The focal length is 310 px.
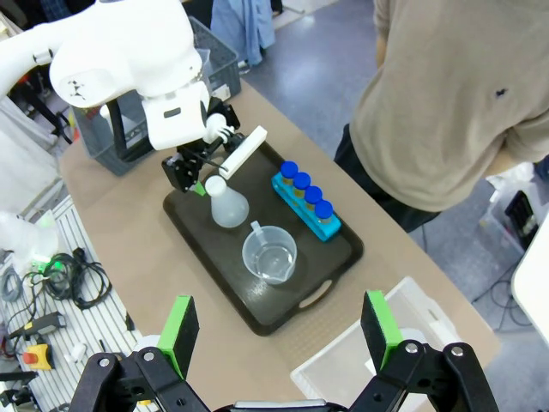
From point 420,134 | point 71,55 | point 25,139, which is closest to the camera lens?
point 71,55

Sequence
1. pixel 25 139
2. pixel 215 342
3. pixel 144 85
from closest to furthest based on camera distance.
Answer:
pixel 144 85 → pixel 215 342 → pixel 25 139

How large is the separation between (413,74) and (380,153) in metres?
0.219

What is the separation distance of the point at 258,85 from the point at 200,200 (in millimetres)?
1503

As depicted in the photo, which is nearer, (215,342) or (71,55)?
(71,55)

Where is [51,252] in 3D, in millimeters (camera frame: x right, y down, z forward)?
(-716, 133, 811)

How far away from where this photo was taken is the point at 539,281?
0.569 m

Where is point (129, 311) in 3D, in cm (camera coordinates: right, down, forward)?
(-33.4, 22.9, 64.0)

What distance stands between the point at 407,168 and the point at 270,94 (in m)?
1.496

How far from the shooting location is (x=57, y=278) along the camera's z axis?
0.795 m

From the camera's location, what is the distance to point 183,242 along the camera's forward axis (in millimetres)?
687

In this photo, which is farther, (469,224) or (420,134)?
(469,224)

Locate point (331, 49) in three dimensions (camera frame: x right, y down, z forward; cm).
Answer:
(41.4, -119.6, 207.8)

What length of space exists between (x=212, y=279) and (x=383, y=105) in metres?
0.498

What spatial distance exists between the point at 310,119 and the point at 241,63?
672mm

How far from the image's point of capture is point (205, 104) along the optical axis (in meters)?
0.362

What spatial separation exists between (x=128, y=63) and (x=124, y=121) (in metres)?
0.526

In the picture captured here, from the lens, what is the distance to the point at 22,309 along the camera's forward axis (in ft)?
2.580

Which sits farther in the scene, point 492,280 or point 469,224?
point 469,224

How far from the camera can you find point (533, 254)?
0.592 meters

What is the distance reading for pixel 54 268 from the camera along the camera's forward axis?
31.18 inches

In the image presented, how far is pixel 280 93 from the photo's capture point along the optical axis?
1943mm

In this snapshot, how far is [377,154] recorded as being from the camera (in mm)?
671
